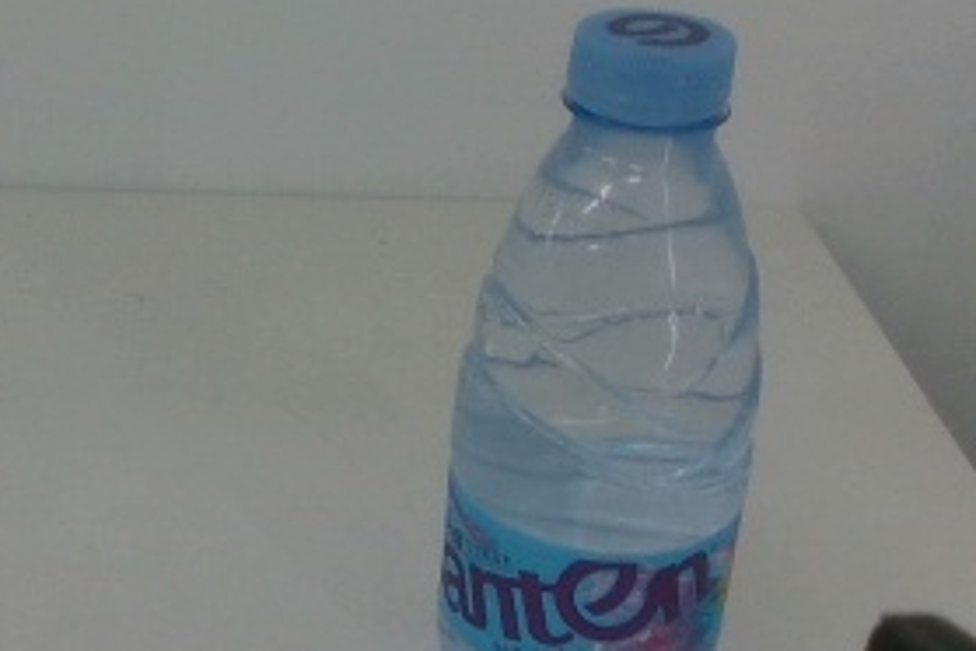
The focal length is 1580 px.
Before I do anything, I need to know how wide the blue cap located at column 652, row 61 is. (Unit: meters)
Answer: The estimated width of the blue cap located at column 652, row 61 is 0.03 m.
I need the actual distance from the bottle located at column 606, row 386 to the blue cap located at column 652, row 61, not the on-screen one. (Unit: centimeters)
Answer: As the crow flies, the bottle located at column 606, row 386 to the blue cap located at column 652, row 61 is 7 cm.
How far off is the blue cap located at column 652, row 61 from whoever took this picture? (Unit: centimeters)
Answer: The estimated depth of the blue cap located at column 652, row 61 from the camera is 30 cm.
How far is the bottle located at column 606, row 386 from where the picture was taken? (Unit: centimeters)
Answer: From where the picture was taken, the bottle located at column 606, row 386 is about 33 cm away.
